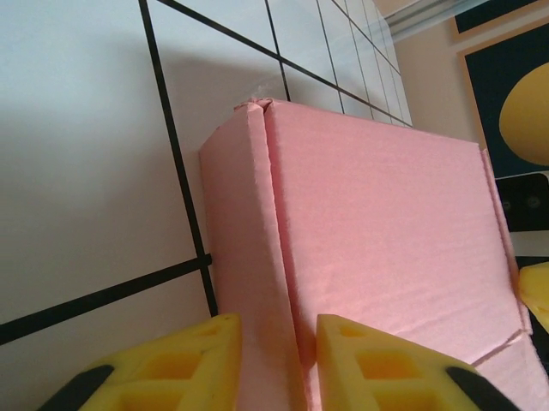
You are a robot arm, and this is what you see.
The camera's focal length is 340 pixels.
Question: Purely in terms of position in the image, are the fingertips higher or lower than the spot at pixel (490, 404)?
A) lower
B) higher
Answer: B

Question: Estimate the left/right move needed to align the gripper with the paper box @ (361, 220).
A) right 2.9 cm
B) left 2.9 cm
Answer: A

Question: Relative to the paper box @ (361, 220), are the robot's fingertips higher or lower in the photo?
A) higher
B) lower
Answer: B

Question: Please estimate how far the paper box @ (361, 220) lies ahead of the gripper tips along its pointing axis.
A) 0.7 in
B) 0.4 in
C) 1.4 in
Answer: C

